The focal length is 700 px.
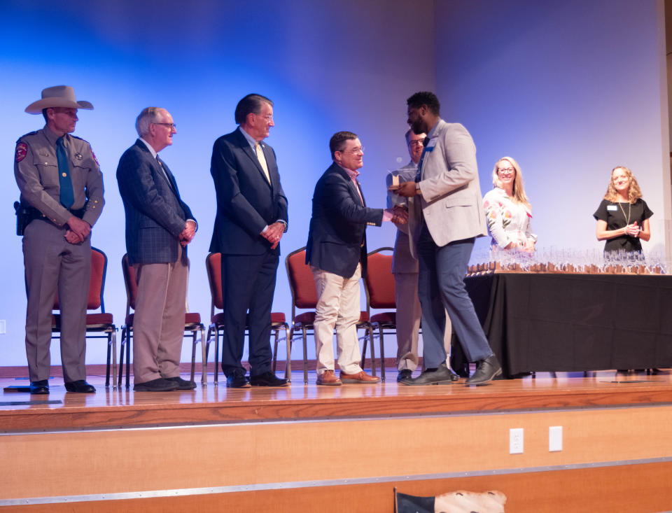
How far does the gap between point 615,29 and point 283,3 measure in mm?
3411

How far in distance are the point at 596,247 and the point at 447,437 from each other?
4.18 metres

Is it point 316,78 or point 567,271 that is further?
point 316,78

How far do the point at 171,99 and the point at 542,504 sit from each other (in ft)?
18.3

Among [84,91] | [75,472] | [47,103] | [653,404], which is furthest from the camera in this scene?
[84,91]

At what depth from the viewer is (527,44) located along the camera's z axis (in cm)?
722

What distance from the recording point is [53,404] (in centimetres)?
261

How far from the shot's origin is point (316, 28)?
776 centimetres

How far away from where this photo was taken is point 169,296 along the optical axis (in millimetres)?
3652

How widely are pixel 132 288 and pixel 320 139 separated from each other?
3.36 metres

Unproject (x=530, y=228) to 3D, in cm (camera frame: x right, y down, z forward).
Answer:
(130, -19, 471)

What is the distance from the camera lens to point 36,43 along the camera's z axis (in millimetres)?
6707

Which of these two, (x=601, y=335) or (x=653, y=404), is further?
(x=601, y=335)

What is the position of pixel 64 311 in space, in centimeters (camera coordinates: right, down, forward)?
(-141, 28, 366)

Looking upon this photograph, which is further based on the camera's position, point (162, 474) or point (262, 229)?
point (262, 229)

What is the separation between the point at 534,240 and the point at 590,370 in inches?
35.7

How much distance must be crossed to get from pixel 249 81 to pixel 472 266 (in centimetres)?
395

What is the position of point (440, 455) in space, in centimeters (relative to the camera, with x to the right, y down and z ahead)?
(41, 79, 278)

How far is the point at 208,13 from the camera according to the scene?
7.34 metres

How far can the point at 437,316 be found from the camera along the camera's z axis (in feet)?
12.1

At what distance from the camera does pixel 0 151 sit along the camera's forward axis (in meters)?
6.57

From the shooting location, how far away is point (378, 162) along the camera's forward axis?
7.86 meters

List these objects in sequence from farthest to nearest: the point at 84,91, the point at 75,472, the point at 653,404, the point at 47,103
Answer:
the point at 84,91 > the point at 47,103 > the point at 653,404 > the point at 75,472
